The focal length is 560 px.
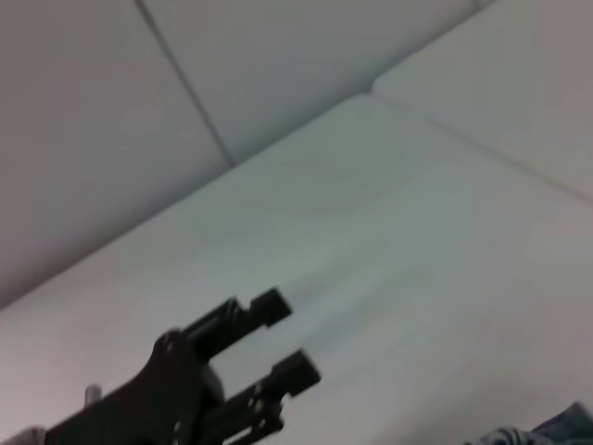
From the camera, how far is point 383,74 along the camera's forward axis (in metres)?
0.710

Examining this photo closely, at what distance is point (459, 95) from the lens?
615mm

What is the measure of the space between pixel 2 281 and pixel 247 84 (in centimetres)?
36.6

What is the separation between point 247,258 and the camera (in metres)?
0.545

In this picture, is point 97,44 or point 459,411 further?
point 97,44

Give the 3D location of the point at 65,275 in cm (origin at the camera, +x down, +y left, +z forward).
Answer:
(5.8, 26.5, 63.3)

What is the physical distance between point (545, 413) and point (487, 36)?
1.586ft

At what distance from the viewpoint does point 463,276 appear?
0.435 meters

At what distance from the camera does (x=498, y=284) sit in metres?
0.418

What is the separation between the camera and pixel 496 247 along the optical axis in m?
0.443

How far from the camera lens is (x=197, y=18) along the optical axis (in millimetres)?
599

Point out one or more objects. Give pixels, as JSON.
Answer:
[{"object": "shorts", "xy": [547, 432]}]

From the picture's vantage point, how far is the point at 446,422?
358mm

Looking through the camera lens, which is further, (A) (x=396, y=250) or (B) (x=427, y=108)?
(B) (x=427, y=108)

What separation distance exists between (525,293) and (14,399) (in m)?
0.453

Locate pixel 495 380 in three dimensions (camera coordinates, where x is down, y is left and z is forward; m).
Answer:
(0.102, -0.125, 0.367)

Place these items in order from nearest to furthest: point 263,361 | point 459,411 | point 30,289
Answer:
point 459,411 → point 263,361 → point 30,289

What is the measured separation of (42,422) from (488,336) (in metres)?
0.376
